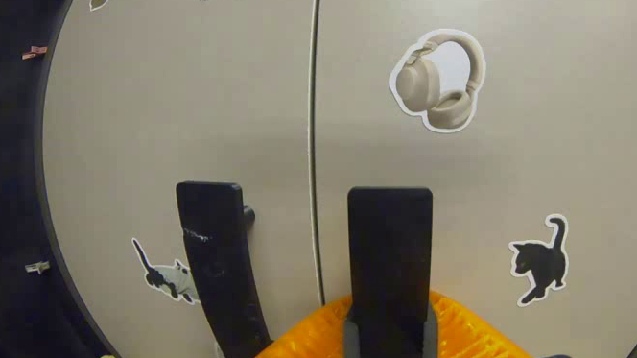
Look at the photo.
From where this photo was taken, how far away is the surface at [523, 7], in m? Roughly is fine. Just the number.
0.11
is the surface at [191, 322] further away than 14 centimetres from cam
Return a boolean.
true
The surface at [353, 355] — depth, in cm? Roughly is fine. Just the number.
9
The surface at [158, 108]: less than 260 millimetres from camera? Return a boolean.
true
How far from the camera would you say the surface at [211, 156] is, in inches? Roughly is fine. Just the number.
6
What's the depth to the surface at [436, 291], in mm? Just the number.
139
